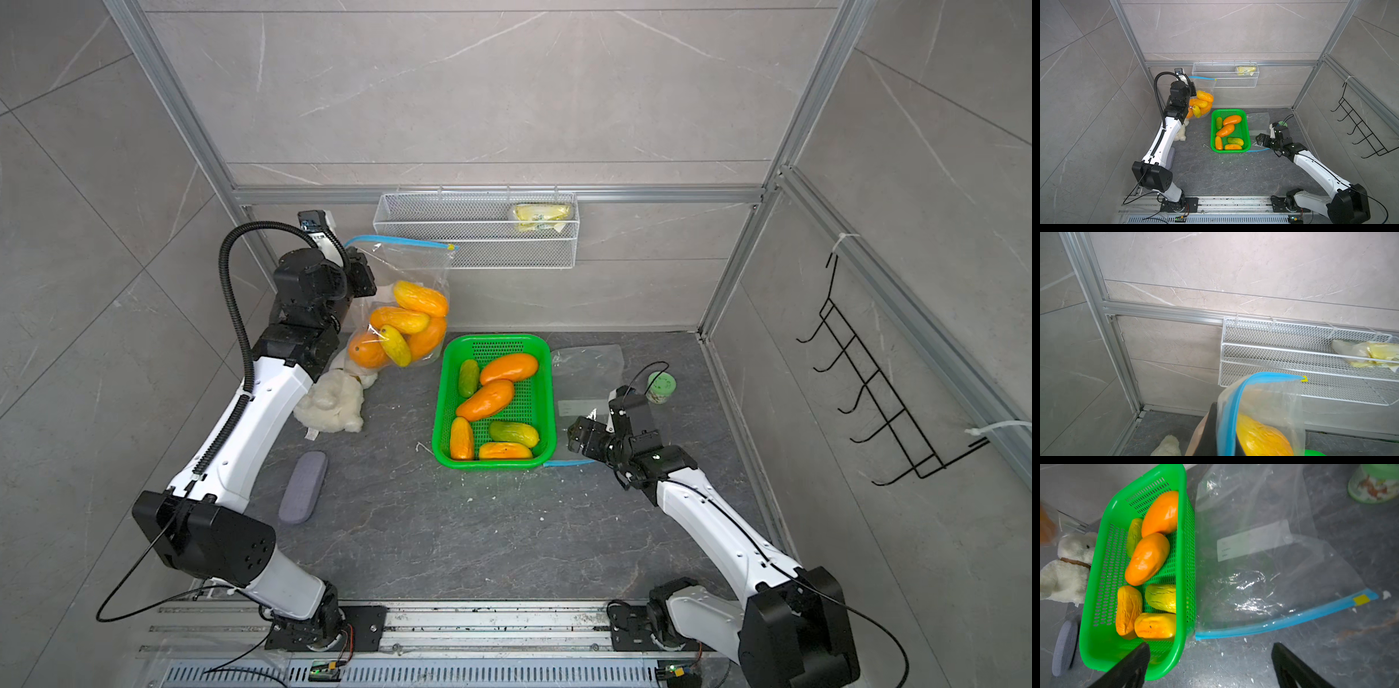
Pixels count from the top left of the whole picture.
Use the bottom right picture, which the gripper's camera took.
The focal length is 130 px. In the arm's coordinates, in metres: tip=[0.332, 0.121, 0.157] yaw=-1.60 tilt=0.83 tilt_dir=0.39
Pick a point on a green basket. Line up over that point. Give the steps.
Green basket: pixel (1184, 522)
Going straight down, the gripper lands at: (1246, 629)
Error right in the picture ≈ -0.073 m
Error up in the picture ≈ 0.157 m
Picture right, in the arm's axes = (cos(yaw), sin(yaw)) = (cos(-1.60), sin(-1.60)) = (-0.029, -1.000)
Picture up, in the arm's axes = (-sin(yaw), cos(yaw)) = (1.000, -0.029)
Move = error right * picture right + error up * picture up = -0.073 * (-0.029, -1.000) + 0.157 * (1.000, -0.029) = (0.159, 0.068) m
New position = tip + move = (0.332, 0.121) + (0.159, 0.068) = (0.491, 0.189) m
Distance to move = sqrt(0.159^2 + 0.068^2) = 0.173 m
Already lined up (within 0.02 m)? 0.173 >= 0.02, so no
